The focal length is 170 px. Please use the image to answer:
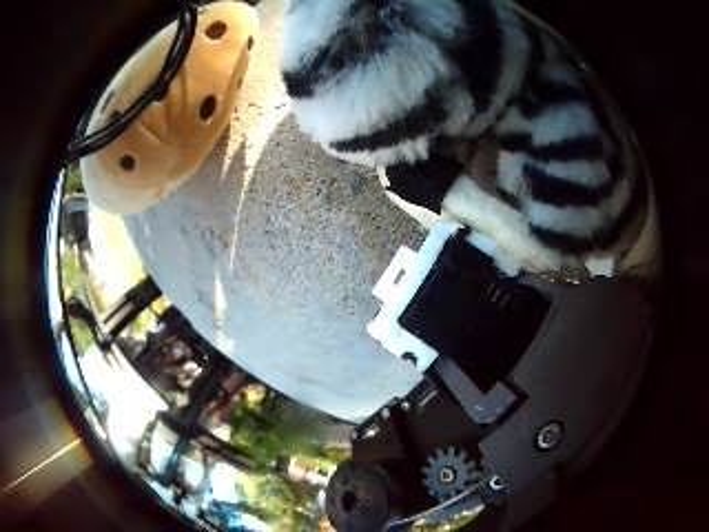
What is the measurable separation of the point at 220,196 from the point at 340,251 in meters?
0.091

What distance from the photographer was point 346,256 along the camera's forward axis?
9.9cm

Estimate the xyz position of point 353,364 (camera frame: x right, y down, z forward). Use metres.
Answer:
(-0.001, 0.100, 0.149)

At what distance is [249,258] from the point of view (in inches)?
4.28

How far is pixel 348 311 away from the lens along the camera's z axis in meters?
0.118

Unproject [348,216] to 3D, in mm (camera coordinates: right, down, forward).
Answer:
(-3, -25, 89)

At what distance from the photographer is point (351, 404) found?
212mm

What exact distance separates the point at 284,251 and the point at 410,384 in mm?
190

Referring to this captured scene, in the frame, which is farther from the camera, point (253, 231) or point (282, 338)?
point (282, 338)

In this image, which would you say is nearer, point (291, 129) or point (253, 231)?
point (291, 129)

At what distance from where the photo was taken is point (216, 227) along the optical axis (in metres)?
0.101

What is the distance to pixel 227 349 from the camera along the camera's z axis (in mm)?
199

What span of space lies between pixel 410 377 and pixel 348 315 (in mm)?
110

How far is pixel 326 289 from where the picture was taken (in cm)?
11.1

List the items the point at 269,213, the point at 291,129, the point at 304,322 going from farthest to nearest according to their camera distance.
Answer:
the point at 304,322 > the point at 269,213 > the point at 291,129

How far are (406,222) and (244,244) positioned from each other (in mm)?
106

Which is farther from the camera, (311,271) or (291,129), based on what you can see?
(311,271)

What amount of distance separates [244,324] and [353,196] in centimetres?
16.3

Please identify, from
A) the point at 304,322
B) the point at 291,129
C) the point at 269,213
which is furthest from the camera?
the point at 304,322

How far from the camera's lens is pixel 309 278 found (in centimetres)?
10.9

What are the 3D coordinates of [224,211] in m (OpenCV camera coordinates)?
(-0.089, -0.035, 0.095)

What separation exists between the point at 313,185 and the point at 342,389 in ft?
0.741

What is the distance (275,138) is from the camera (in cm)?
7.3
